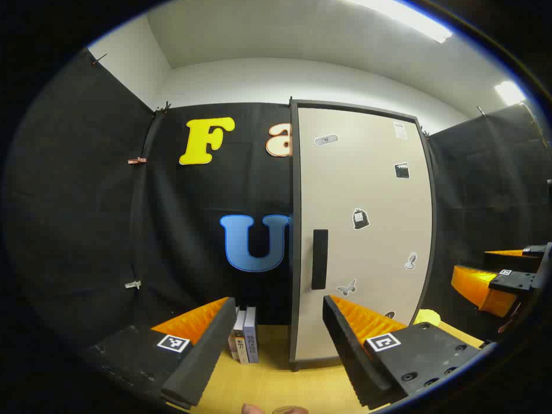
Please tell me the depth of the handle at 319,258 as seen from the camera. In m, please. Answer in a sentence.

From the lens, the handle at 319,258 is about 0.376 m away.

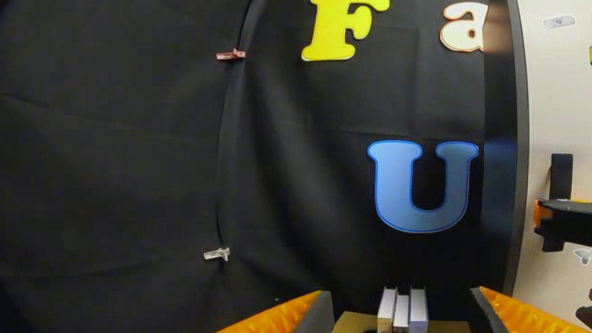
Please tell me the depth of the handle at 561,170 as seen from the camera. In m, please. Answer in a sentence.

From the lens, the handle at 561,170 is about 0.255 m away.

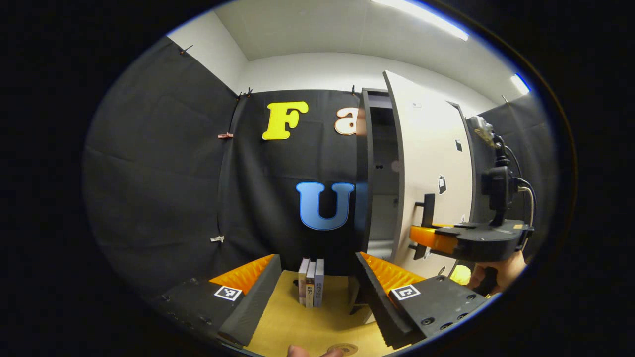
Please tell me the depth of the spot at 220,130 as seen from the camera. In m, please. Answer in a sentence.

From the lens, the spot at 220,130 is about 0.829 m away.

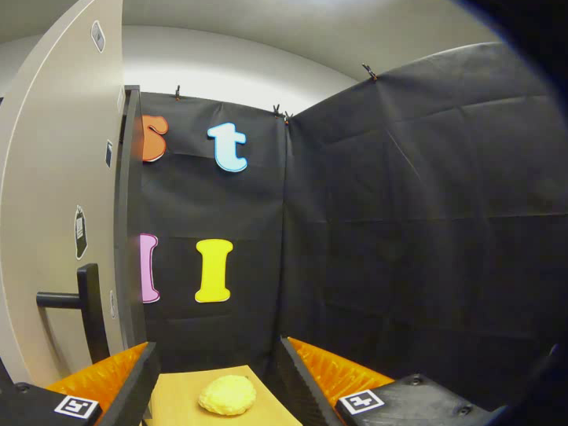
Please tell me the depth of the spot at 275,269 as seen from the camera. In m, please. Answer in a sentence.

From the lens, the spot at 275,269 is about 1.003 m away.

